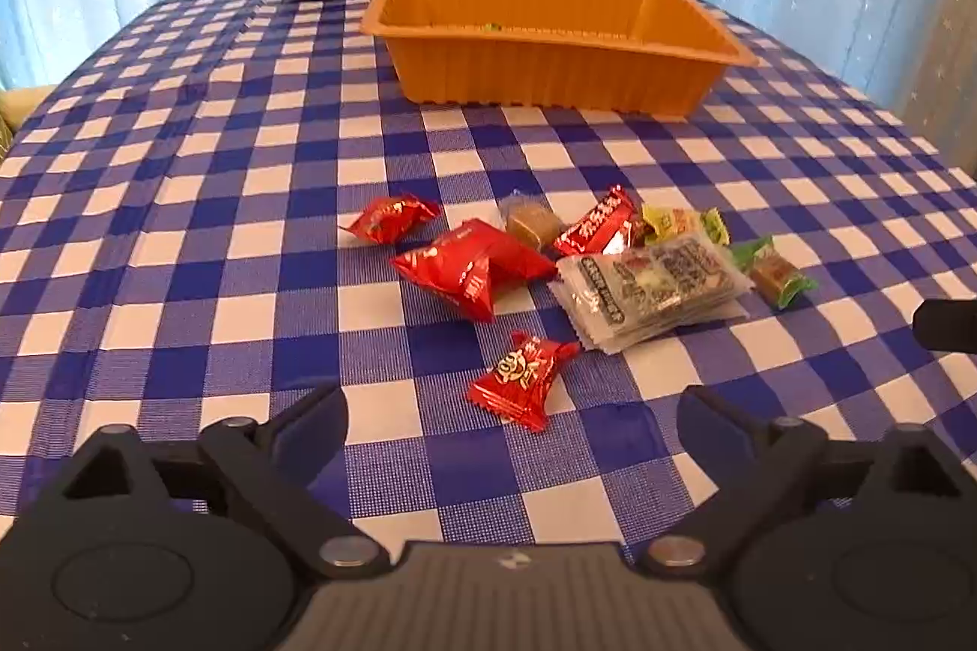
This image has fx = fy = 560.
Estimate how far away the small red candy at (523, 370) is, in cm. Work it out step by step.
Physical size ≈ 3.1 cm
Opposite edges: (502, 416), (539, 337)
Apparent size = √((539 − 502)² + (416 − 337)²) = 87 px
Distance = focal length × physical size ÷ apparent size = 560 × 3.1 ÷ 87 = 20.0 cm
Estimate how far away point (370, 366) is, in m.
0.21
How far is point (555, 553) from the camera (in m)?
0.06
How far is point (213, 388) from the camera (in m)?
0.19
